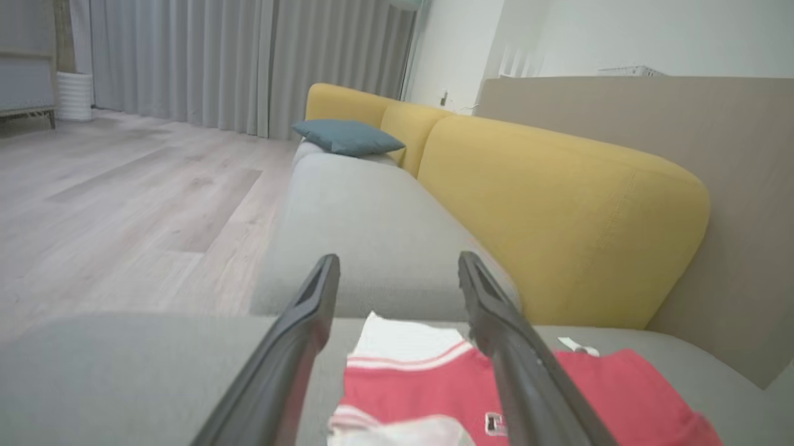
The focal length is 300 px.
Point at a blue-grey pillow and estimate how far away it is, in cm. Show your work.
Location: (351, 138)
Edge pixels: (298, 132), (402, 143)
Apparent size = √((402 - 298)² + (143 - 132)²) = 105 px
True size ≈ 58.4 cm
Depth = focal length · true size / apparent size = 300 · 58.4 / 105 = 166.9 cm
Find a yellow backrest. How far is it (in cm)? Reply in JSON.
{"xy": [583, 209], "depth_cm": 60.7}
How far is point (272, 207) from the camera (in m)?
1.612
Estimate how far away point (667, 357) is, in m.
0.488
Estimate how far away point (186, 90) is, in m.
2.991
